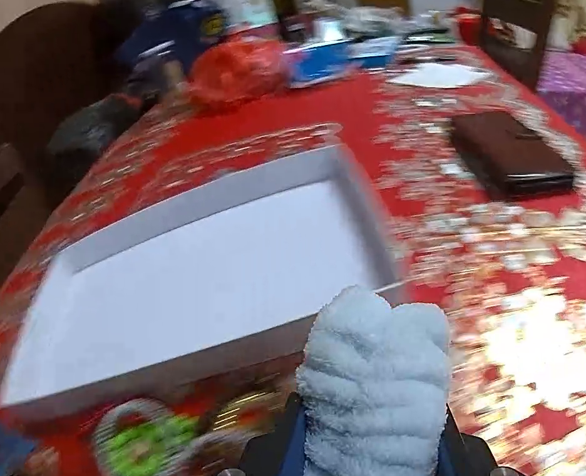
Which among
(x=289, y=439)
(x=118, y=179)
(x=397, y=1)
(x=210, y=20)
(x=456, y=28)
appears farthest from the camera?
(x=397, y=1)

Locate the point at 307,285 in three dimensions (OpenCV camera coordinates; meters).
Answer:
(0.010, 0.034, 0.277)

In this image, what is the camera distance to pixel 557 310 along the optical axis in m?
0.197

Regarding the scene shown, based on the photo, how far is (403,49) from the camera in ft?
2.693

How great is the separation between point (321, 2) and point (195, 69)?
3.143ft

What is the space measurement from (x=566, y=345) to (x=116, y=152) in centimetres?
85.2

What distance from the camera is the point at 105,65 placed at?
1330 mm

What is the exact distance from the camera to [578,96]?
50.66 inches

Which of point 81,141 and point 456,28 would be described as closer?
point 81,141

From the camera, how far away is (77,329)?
325mm

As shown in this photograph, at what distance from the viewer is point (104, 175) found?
0.680 m

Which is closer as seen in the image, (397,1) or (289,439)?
(289,439)

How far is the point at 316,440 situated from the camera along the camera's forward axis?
0.321 ft

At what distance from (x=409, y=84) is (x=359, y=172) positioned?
306 mm

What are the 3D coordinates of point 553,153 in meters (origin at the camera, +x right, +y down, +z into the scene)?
(0.241, -0.093, 0.304)

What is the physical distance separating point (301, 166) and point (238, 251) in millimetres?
111

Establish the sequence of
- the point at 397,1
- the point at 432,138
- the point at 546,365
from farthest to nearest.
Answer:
the point at 397,1 → the point at 432,138 → the point at 546,365

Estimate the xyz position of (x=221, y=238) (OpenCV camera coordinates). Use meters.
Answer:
(-0.067, -0.001, 0.360)

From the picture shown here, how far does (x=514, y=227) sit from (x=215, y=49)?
2.282 ft

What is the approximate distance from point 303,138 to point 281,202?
0.158m

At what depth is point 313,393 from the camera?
0.103 meters

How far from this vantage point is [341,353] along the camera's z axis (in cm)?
10.2

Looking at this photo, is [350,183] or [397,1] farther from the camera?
[397,1]
